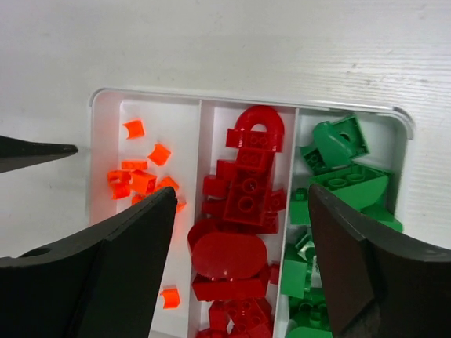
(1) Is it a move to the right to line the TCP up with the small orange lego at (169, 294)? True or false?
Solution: False.
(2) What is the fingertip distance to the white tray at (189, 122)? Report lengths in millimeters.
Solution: 160
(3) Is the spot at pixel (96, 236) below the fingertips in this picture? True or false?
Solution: True.
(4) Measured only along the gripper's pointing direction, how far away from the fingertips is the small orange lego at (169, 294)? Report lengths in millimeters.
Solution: 9
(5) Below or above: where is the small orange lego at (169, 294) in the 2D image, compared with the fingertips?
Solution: Below.
